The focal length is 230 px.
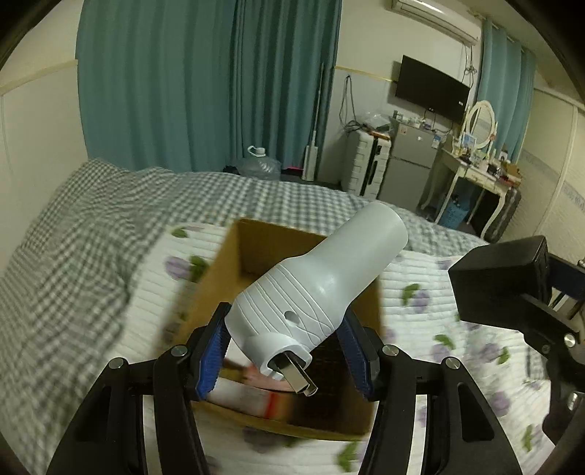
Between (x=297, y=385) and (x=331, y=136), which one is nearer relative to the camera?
(x=297, y=385)

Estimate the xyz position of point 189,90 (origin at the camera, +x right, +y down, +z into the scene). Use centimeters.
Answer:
(-61.6, -103.9, 110.4)

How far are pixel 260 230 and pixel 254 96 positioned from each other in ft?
6.605

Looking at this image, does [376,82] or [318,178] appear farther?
[318,178]

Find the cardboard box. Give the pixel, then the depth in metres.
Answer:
[216, 278], 0.243 metres

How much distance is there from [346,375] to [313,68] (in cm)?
215.4

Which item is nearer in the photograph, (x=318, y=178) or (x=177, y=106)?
(x=177, y=106)

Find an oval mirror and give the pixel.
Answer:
(481, 124)

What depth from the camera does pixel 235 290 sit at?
32.6 centimetres

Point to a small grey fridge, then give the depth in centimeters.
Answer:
[413,161], 149.0 centimeters

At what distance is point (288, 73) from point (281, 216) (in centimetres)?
185.2

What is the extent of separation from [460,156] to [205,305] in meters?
2.127

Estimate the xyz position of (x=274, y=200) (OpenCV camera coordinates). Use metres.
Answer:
(-0.020, -0.105, 0.469)

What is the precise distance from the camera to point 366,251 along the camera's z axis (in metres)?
0.101

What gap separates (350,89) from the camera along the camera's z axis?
1525 mm

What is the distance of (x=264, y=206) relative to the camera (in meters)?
0.452

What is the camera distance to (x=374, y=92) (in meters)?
1.486

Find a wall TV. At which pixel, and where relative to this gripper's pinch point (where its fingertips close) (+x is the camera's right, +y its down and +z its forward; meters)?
(431, 90), offset (1.284, -1.422, 1.126)

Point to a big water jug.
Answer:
(258,164)

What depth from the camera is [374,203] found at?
0.113 metres

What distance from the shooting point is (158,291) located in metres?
0.285

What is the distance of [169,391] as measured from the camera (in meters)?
0.053
